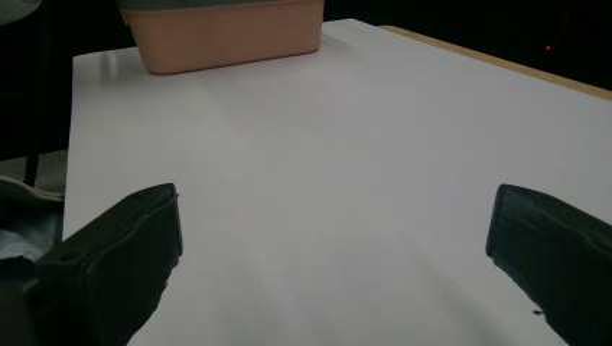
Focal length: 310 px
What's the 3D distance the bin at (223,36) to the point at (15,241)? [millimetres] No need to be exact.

296 millimeters

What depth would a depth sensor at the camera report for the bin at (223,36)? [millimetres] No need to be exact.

390 millimeters

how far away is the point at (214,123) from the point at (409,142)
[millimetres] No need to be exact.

173 millimeters

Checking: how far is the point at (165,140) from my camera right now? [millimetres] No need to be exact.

264 millimeters

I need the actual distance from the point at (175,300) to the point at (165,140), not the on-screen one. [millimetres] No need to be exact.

156 millimeters

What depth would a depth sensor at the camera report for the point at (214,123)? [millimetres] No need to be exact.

287 millimeters

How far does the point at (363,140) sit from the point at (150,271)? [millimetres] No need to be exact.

209 millimeters

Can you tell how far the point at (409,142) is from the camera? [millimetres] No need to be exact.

257 millimeters

